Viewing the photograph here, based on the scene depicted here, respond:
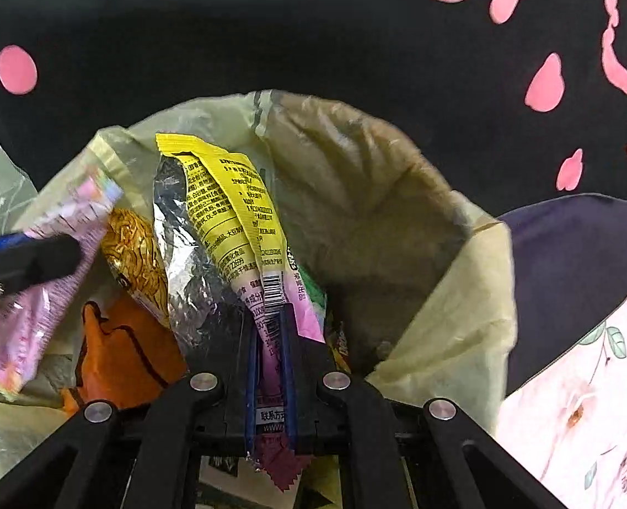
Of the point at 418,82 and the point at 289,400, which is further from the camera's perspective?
the point at 418,82

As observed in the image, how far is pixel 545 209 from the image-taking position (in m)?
0.402

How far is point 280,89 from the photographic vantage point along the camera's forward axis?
171mm

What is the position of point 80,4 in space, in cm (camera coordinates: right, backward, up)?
(-11.9, -11.2, 13.3)

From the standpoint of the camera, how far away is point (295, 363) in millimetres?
90

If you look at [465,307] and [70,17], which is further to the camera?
[70,17]

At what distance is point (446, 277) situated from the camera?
0.100 m

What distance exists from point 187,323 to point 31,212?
11.0 centimetres

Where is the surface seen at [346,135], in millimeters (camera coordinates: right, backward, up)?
(14, -131, 47)

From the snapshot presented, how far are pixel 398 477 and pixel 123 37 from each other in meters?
0.208

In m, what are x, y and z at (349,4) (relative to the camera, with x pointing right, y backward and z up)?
(0.024, -0.144, 0.130)

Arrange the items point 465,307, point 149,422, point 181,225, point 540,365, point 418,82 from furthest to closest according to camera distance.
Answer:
point 540,365, point 418,82, point 181,225, point 465,307, point 149,422

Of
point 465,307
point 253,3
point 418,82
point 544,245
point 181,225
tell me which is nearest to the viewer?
point 465,307

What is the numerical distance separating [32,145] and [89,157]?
8.7cm

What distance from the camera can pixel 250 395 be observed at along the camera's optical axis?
0.078m

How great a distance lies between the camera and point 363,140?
4.99 inches

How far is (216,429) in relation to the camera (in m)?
0.068

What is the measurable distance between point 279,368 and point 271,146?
9.8 centimetres

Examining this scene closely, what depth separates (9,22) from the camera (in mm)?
104

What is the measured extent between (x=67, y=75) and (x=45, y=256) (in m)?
0.120

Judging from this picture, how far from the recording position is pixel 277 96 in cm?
14.0

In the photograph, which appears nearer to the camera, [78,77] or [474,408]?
[474,408]

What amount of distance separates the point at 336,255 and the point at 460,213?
7.7 cm
